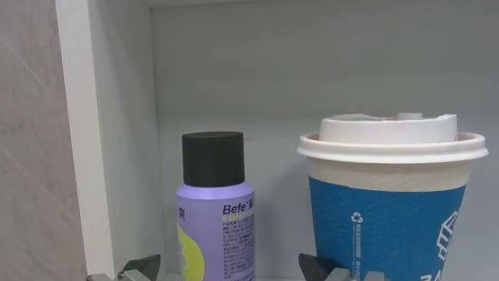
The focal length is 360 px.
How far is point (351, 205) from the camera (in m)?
0.171
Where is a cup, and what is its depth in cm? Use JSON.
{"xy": [389, 176], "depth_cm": 15.9}
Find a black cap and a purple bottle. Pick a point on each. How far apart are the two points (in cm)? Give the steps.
Black cap: at (212, 154), depth ~ 18.4 cm
Purple bottle: at (216, 229), depth ~ 18.4 cm
Gap across the image ~ 3.9 cm
Depth gap = 18.4 - 18.4 = 0.0 cm
Distance = sqrt(gap across the image**2 + depth gap**2) = sqrt(3.9**2 + 0.0**2) = 3.9 cm
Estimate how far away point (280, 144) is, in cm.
26.1
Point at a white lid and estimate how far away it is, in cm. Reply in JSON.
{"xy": [404, 139], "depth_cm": 15.8}
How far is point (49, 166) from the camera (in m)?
0.308
